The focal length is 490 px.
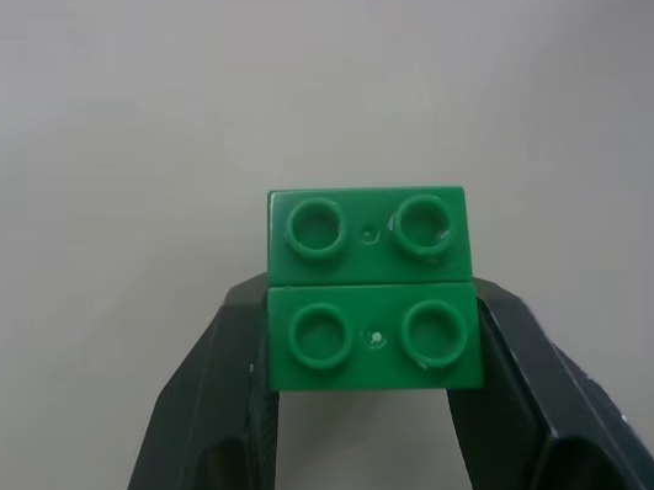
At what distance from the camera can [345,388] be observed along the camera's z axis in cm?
7.5

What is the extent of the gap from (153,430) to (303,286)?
3.2 centimetres

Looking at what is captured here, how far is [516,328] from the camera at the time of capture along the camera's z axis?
0.075m

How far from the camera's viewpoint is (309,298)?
0.260 ft

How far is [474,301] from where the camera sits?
80 millimetres

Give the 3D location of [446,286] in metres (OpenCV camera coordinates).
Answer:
(0.019, 0.007, 0.080)

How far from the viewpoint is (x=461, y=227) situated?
3.27 inches

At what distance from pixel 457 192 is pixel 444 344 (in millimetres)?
26

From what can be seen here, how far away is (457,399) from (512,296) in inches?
0.84

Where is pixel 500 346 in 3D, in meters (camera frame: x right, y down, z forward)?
(0.026, 0.015, 0.073)

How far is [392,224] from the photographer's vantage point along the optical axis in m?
0.082

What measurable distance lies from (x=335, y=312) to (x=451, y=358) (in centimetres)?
1.9

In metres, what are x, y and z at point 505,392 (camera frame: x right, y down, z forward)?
(0.025, 0.021, 0.069)

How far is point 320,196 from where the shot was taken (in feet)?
0.273

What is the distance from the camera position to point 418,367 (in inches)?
2.98

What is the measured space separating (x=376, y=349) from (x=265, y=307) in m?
0.019

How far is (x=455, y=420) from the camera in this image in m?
0.091
